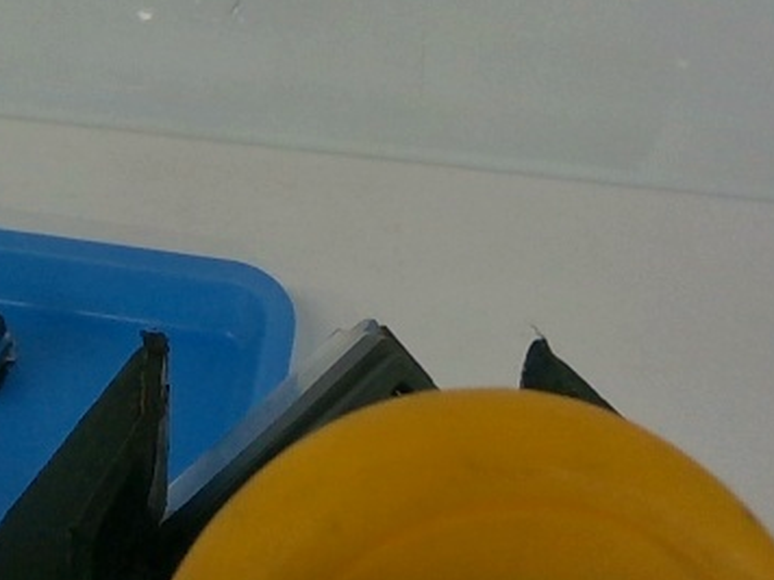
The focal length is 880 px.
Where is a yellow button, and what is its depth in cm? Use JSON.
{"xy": [488, 565], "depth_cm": 6.3}
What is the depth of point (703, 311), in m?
0.46
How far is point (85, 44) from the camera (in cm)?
55.8
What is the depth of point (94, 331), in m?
0.43
